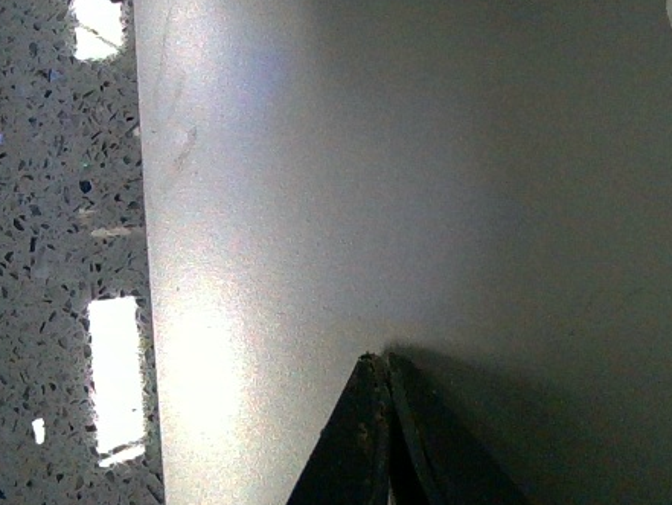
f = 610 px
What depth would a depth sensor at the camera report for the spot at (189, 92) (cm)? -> 12.1
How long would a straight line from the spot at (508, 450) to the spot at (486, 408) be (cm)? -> 0.8
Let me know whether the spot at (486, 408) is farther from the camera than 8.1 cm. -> Yep
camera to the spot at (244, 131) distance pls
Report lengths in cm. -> 11.6
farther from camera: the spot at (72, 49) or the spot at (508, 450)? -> spot at (72, 49)
